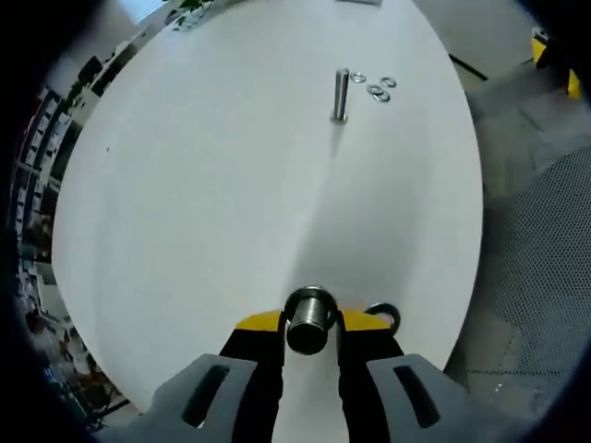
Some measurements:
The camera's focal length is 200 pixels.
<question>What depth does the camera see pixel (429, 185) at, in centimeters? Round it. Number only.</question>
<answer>16</answer>
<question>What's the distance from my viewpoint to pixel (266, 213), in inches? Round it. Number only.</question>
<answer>6</answer>
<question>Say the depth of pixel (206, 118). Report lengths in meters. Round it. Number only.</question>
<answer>0.19</answer>
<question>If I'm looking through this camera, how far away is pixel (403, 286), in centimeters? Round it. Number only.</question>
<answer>14</answer>
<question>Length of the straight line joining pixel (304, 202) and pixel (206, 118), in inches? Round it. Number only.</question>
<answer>6</answer>
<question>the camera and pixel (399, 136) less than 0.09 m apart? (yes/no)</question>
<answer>no</answer>
